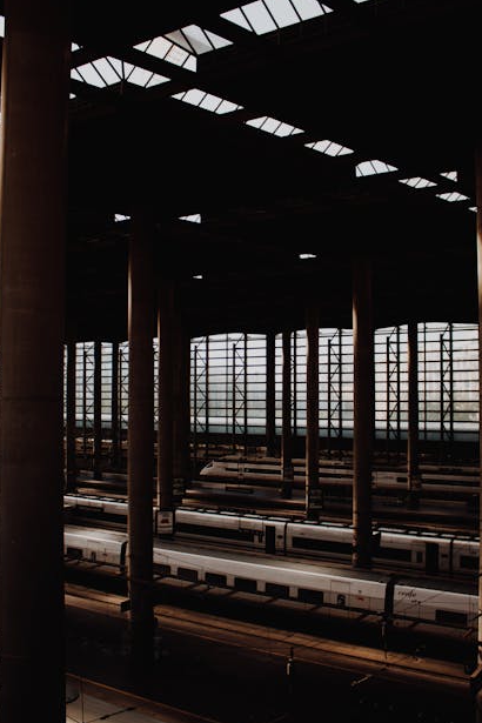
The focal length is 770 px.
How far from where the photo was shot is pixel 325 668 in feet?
65.7

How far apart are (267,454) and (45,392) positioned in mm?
48250

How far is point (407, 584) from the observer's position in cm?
2045

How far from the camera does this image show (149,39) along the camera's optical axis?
12964 millimetres

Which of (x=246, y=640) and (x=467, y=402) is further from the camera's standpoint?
(x=467, y=402)

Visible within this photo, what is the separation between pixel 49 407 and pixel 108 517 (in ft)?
93.9

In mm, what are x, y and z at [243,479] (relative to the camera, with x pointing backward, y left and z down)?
(-47961, -183, 7342)

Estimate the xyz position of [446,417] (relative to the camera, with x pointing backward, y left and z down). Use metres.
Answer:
(-52.12, -13.94, 3.84)

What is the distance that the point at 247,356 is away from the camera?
59.1m

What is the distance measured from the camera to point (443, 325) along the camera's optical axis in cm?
5102

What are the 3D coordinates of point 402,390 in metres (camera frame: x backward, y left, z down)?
(-53.14, -11.19, 2.04)

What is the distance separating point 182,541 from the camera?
2958 centimetres

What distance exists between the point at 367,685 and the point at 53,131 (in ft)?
44.7

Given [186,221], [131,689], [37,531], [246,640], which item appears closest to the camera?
[37,531]

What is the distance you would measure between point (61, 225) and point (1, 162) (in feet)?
2.35

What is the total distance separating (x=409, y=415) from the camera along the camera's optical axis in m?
42.7

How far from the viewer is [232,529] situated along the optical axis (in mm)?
29212

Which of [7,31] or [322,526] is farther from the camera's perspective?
[322,526]

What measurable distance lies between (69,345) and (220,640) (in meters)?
30.2

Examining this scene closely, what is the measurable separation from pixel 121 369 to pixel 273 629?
42891 millimetres

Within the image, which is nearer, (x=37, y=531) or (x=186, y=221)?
(x=37, y=531)

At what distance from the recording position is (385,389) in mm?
53498

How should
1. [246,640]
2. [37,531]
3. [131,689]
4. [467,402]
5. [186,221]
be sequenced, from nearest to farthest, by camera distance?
[37,531]
[131,689]
[246,640]
[186,221]
[467,402]
